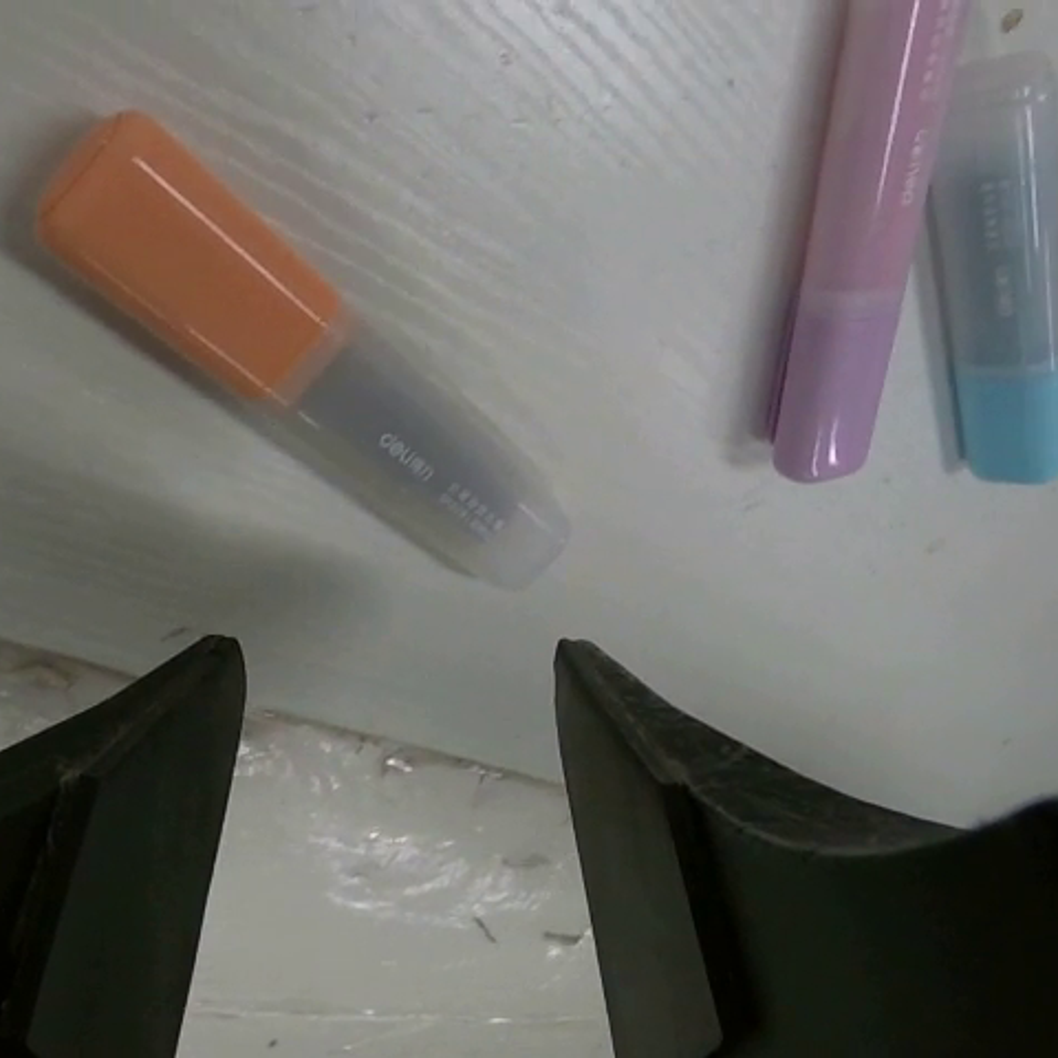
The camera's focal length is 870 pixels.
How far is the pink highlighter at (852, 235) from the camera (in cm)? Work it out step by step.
Real size ≈ 2.2 cm
Opposite edges: (810, 227), (914, 247)
Apparent size = √((914 - 810)² + (247 - 227)²) = 106 px
Depth = focal length · real size / apparent size = 870 · 2.2 / 106 = 18.1 cm
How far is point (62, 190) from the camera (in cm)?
11.4
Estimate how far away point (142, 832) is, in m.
0.097
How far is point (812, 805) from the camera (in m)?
0.072
